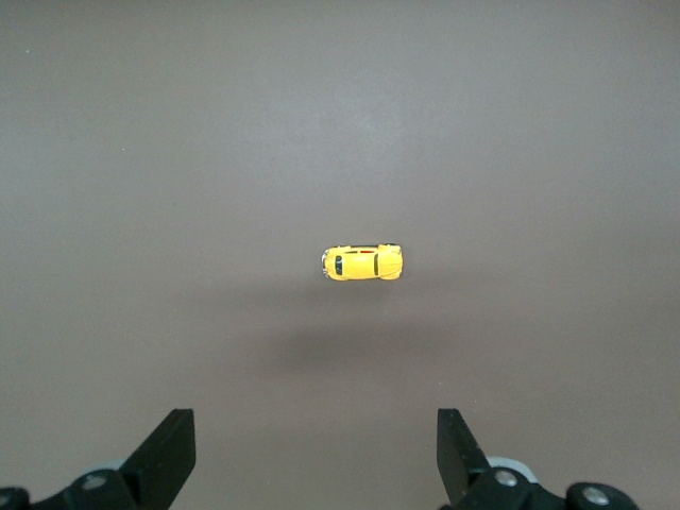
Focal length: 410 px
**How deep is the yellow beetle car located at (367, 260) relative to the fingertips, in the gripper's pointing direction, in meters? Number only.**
0.387

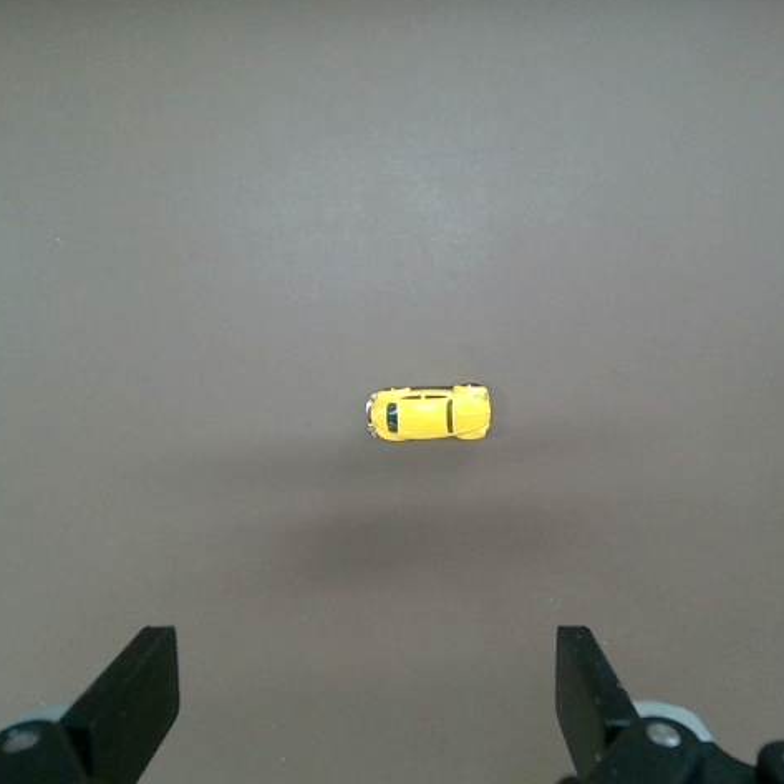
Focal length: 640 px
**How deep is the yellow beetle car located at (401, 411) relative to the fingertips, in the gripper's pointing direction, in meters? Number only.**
0.394

